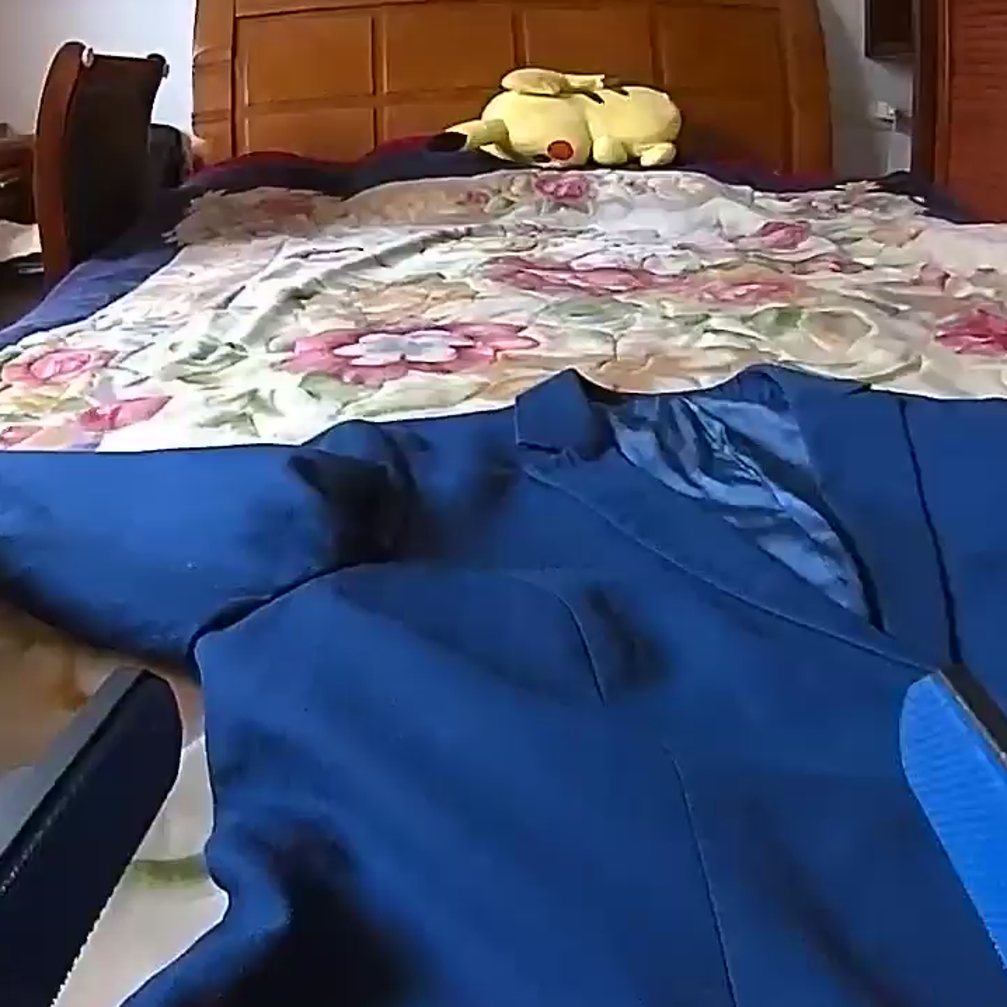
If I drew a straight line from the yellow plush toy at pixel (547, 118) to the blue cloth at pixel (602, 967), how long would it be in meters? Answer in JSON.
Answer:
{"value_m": 1.60}
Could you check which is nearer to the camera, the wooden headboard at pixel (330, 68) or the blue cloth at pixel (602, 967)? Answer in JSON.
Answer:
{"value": "blue cloth"}
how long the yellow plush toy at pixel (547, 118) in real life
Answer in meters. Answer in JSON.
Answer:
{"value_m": 0.38}
